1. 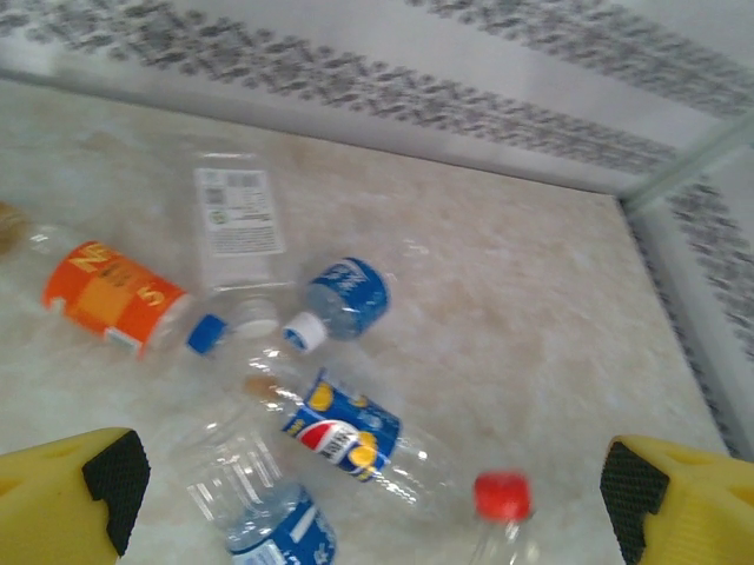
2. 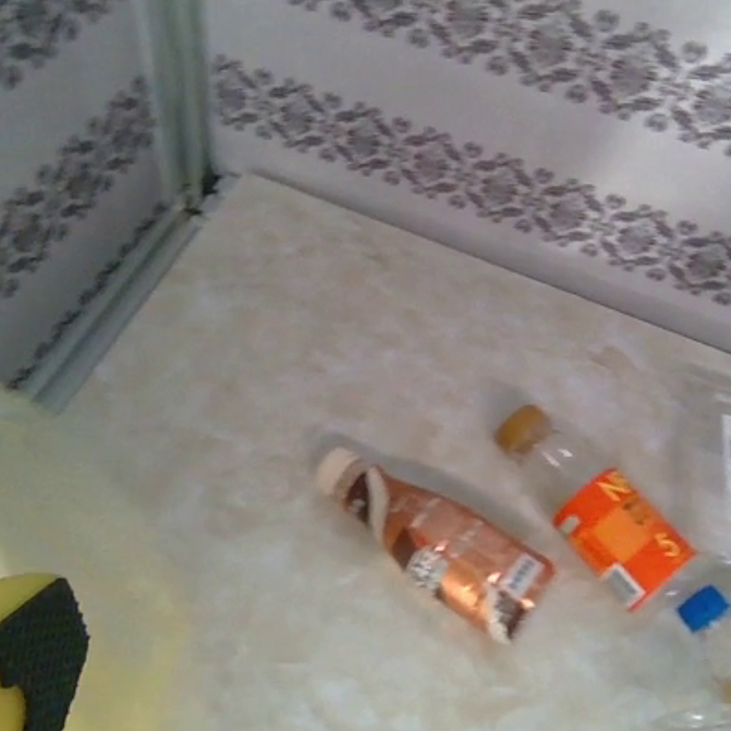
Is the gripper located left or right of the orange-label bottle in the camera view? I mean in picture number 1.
Right.

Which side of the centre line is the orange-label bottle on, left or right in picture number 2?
Right.

